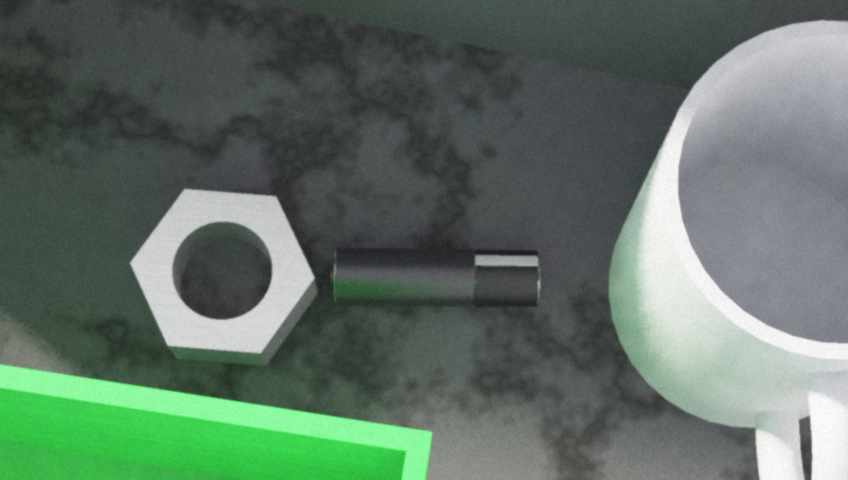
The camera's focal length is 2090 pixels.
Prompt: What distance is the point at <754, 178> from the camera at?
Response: Depth: 52.5 centimeters.

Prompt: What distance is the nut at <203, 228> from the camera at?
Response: Depth: 50.7 centimeters.

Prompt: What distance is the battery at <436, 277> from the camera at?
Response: Depth: 50.8 centimeters.

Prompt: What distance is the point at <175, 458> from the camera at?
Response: Depth: 48.2 centimeters.

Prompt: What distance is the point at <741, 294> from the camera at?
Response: Depth: 51.8 centimeters.

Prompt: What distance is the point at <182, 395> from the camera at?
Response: Depth: 39.5 centimeters.

